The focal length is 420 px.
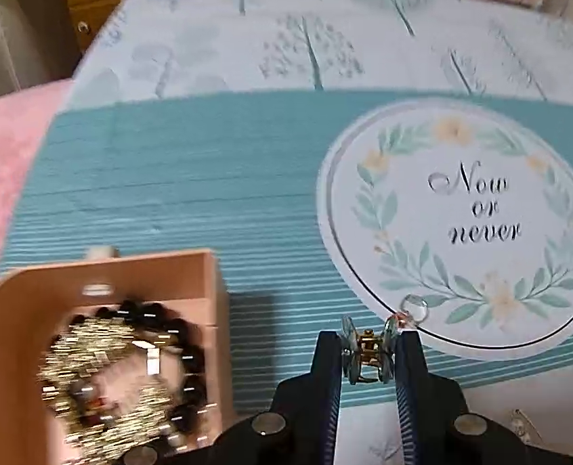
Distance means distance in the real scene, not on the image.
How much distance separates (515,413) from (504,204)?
0.139 metres

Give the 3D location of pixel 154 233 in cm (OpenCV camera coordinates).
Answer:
(-8.1, 0.0, 24.5)

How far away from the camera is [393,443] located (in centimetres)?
17.8

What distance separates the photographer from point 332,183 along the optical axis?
26.1cm

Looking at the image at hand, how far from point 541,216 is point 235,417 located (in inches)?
9.04

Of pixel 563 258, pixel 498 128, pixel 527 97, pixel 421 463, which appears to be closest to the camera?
pixel 421 463

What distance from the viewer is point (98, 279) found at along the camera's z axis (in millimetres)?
191

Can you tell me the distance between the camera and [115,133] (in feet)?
0.958

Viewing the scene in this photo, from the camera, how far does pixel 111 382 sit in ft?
0.637

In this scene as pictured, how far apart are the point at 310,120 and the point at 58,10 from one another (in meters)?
1.168

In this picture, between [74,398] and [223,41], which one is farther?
[223,41]

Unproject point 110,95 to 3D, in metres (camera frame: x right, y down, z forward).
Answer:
(-0.153, -0.114, 0.318)

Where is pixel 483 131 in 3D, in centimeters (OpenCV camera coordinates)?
(14.8, -7.9, 28.8)

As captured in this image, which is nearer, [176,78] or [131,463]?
[131,463]

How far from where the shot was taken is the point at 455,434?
0.230ft

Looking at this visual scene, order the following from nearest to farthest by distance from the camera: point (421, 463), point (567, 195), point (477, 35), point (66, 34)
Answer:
1. point (421, 463)
2. point (567, 195)
3. point (477, 35)
4. point (66, 34)

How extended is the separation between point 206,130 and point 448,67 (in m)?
0.217

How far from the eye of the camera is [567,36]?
0.387 metres

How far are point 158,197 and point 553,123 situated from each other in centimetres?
31.8

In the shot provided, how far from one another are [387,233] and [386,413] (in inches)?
4.11

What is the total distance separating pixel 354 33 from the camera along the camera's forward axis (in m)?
0.357

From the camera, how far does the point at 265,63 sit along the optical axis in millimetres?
330

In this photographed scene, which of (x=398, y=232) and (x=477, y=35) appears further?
(x=477, y=35)
